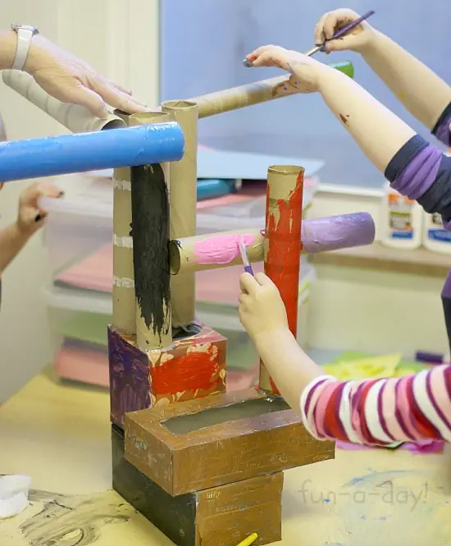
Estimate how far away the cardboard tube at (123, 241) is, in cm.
164.4
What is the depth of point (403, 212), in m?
2.157
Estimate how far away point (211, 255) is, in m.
1.595
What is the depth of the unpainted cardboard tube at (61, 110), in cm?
167.2
